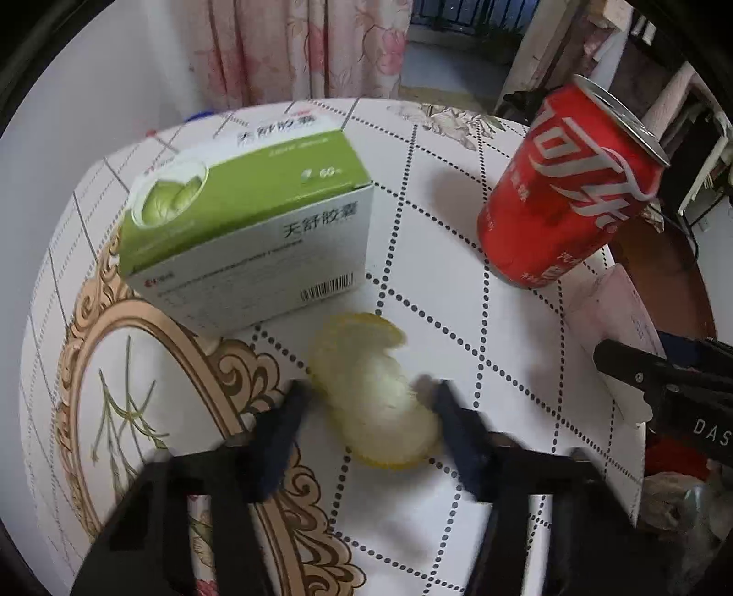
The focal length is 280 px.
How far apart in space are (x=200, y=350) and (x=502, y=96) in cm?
121.3

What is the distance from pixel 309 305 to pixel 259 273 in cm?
4.8

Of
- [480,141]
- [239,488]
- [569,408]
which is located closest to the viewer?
[239,488]

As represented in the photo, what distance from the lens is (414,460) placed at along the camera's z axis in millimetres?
105

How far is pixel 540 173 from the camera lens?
0.293 feet

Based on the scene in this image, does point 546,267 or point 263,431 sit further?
point 546,267

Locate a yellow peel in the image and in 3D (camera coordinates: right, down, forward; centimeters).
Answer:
[371, 390], at (0.1, 3.3, 11.3)

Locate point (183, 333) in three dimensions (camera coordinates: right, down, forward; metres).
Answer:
(-0.100, 0.013, 0.128)

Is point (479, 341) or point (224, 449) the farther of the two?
point (479, 341)

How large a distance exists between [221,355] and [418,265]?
0.114 metres

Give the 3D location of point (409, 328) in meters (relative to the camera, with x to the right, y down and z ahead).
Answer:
(0.020, 0.009, 0.138)

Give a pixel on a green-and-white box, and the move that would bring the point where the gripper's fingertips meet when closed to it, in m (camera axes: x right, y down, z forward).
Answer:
(248,216), offset (-0.033, -0.061, -0.061)

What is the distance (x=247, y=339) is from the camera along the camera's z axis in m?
0.130

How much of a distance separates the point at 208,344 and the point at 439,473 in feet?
0.431

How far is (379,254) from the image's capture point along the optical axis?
0.150 meters

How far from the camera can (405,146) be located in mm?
183

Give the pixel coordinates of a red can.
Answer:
(568, 193)

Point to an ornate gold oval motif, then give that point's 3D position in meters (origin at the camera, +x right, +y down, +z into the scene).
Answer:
(151,367), at (-0.121, 0.032, 0.120)

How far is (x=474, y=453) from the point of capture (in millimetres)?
71

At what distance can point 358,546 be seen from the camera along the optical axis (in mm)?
100

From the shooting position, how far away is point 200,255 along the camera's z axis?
70mm
